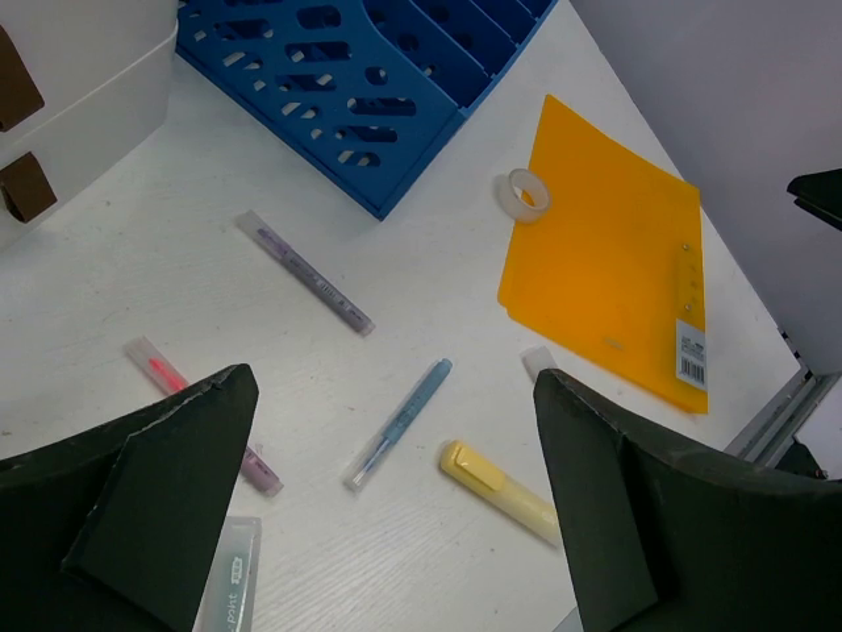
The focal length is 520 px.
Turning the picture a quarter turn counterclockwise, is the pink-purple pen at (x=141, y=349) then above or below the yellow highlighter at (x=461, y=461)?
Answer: below
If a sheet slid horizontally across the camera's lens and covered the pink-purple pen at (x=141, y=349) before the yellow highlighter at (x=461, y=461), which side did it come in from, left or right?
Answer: left
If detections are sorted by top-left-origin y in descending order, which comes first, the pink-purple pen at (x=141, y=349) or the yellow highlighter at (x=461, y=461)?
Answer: the yellow highlighter
